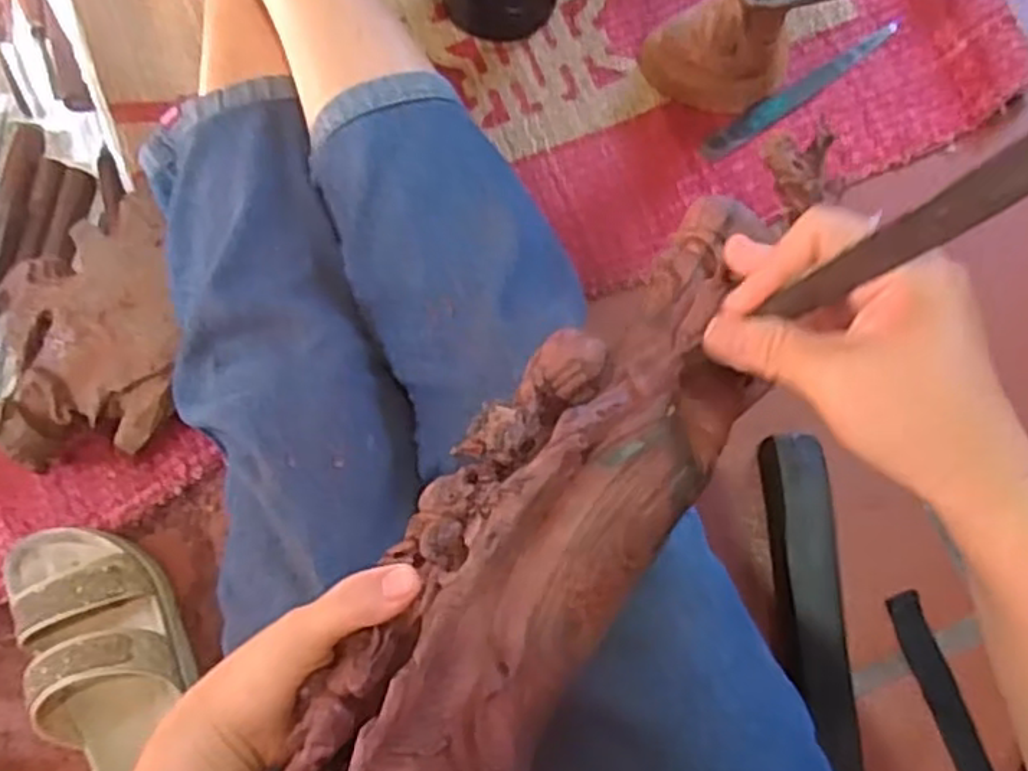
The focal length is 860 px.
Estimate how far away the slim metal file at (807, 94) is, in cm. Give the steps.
Edge pixels: (704, 154), (899, 28)
True size ~ 19.1 cm
Size in pixels = sqrt((899 - 704)**2 + (154 - 28)**2) = 232 px
Distance from the camera = focal length * true size / size in pixels = 860 * 19.1 / 232 = 70.8 cm
